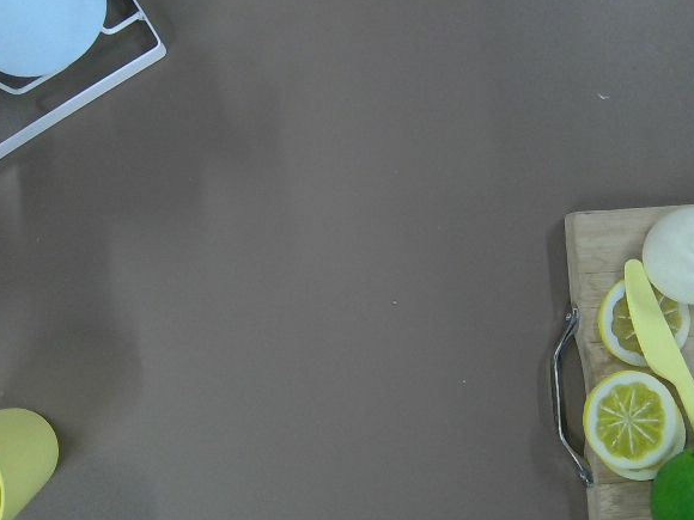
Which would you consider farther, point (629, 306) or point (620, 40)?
point (620, 40)

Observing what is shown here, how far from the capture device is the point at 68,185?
37.0cm

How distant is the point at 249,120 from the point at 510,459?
0.939ft

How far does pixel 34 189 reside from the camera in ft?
1.211

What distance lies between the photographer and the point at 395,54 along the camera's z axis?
381 mm

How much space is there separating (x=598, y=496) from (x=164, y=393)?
11.27 inches

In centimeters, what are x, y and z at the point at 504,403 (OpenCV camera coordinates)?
(10.4, 9.5, 37.3)

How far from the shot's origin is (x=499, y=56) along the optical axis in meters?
0.384

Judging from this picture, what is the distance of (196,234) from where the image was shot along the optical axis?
371 mm

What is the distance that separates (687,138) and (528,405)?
0.701 feet

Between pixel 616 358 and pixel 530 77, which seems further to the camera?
pixel 530 77

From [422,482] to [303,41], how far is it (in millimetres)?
307

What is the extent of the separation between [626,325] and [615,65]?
7.03 inches

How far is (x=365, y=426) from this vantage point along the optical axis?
1.211 feet

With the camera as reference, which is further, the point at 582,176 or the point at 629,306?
the point at 582,176

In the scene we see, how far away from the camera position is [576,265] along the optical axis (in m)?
0.366

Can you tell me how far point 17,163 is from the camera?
369 millimetres

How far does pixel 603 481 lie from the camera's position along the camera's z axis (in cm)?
35.5

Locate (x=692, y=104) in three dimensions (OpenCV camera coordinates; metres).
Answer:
(0.238, -0.107, 0.387)

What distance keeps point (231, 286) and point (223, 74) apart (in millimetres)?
144

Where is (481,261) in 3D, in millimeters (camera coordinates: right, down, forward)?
(90, 1, 377)
